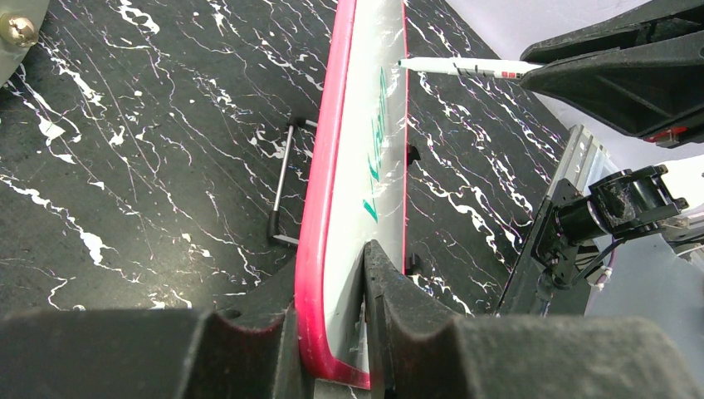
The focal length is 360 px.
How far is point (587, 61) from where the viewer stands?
18.8 centimetres

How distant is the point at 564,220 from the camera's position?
530mm

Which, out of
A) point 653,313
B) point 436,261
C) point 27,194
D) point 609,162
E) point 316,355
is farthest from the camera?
point 609,162

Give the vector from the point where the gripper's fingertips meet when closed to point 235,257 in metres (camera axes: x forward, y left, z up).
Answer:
(0.171, 0.096, -0.031)

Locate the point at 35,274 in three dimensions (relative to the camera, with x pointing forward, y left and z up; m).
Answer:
(0.252, 0.221, -0.051)

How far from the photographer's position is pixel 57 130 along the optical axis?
29.4cm

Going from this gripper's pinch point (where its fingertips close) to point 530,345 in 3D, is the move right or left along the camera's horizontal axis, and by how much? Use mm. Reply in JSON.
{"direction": "right", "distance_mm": 19}

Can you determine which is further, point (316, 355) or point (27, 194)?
point (27, 194)

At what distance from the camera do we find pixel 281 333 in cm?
5.5

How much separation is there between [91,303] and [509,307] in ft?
1.43

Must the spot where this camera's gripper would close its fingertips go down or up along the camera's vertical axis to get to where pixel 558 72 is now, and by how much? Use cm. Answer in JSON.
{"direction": "up", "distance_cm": 9.0}

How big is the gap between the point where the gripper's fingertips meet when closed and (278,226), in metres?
0.21

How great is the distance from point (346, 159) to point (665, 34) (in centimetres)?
18.8

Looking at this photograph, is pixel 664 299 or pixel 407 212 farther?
pixel 664 299

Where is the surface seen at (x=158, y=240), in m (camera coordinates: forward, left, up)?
(0.297, 0.156, -0.031)

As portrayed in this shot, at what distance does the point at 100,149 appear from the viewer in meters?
0.30

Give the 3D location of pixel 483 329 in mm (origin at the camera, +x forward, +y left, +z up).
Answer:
(33, -13, -12)

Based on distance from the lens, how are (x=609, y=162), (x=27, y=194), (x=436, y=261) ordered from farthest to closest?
1. (x=609, y=162)
2. (x=436, y=261)
3. (x=27, y=194)

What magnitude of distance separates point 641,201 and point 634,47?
0.35 m

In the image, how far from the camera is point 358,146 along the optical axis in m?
0.12

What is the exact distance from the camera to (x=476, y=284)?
0.44 metres

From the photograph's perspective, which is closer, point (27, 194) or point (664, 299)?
point (27, 194)

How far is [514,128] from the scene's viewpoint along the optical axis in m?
0.62

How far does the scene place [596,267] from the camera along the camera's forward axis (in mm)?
552

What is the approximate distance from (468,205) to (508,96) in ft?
0.94

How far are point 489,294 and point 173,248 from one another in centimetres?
36.1

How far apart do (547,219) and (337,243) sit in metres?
0.53
